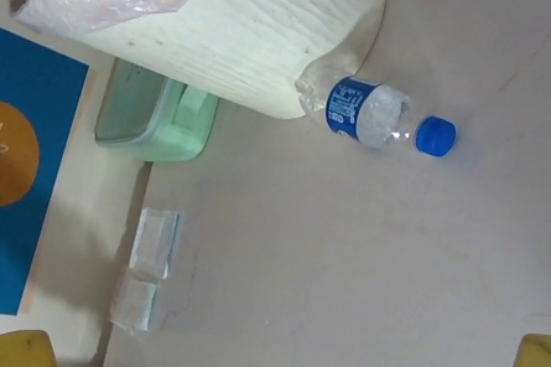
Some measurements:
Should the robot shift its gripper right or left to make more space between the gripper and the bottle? left
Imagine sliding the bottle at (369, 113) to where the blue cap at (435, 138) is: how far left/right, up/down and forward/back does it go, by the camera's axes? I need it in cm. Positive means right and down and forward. [+4.5, +2.4, -3.5]
